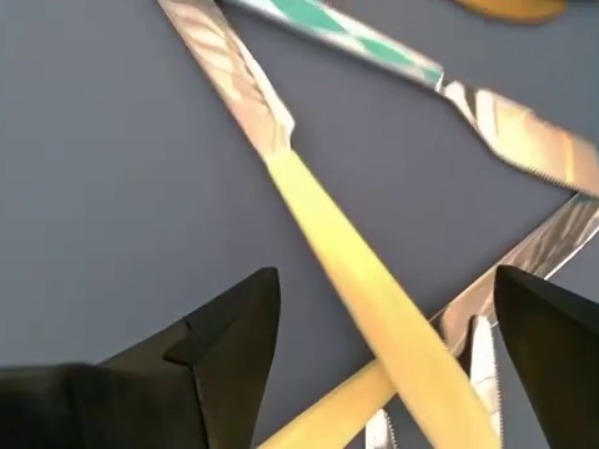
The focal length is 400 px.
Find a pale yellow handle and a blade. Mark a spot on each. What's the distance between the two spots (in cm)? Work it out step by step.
Pale yellow handle: at (439, 398), depth ≈ 11.5 cm
Blade: at (232, 69), depth ≈ 13.2 cm
Difference in the image plane ≈ 12.0 cm
Depth difference = 13.2 - 11.5 = 1.7 cm
Distance = √(difference in the image plane² + depth difference²) = √(12.0² + 1.7²) = 12.1 cm
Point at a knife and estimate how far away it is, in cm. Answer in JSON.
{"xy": [545, 150], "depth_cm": 14.2}
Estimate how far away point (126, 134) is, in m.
0.13
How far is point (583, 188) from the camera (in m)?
0.14
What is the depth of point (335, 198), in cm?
13.4
